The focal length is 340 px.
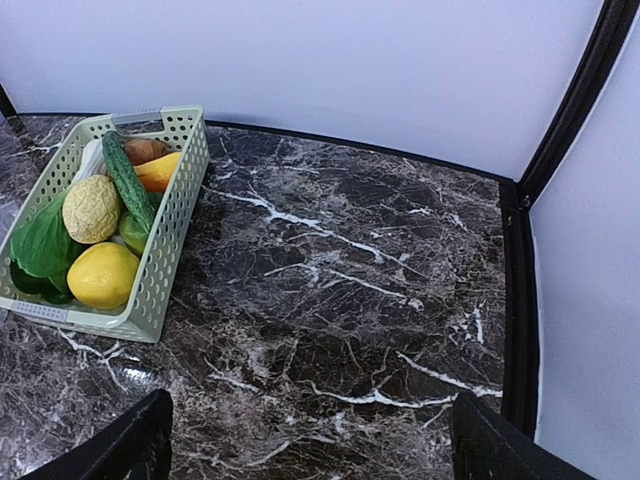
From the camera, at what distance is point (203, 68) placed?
45.6 centimetres

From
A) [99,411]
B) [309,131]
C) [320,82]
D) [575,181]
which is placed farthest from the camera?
[309,131]

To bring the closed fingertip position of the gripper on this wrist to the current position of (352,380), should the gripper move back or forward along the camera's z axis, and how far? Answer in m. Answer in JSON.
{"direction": "forward", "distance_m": 0.198}

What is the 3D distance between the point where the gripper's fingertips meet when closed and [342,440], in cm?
20.7

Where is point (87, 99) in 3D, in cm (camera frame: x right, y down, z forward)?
(-45.7, -28.9, 55.8)

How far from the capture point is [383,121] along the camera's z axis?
0.454 metres

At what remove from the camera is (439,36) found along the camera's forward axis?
334mm

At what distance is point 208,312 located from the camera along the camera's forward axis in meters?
0.329

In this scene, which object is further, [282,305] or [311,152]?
[311,152]

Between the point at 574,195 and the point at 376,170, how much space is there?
260 millimetres

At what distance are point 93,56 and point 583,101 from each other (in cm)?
75.8

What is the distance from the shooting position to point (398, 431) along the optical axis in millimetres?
262

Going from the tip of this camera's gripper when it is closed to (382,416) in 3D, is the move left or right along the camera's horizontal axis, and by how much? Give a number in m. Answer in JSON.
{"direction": "right", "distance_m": 0.063}

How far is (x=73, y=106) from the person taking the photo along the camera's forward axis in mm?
583

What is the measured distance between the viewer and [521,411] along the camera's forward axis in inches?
10.39

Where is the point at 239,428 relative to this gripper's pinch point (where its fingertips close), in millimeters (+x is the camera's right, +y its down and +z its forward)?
(-63, 112, 172)

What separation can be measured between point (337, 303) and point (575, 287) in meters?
0.262

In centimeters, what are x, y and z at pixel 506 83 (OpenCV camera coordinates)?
(24.4, -19.6, 34.9)

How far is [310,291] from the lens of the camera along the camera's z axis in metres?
0.343

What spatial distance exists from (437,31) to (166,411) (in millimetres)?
427

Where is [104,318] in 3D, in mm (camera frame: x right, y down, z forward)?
(-166, 62, 237)

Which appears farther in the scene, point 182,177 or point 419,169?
point 419,169

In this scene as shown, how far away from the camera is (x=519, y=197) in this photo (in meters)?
0.440

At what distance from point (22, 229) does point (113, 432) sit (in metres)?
0.358

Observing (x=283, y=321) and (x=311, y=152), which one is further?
(x=311, y=152)

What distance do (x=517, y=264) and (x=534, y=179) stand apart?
5.83 inches

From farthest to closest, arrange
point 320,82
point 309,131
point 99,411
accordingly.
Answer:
point 309,131
point 320,82
point 99,411
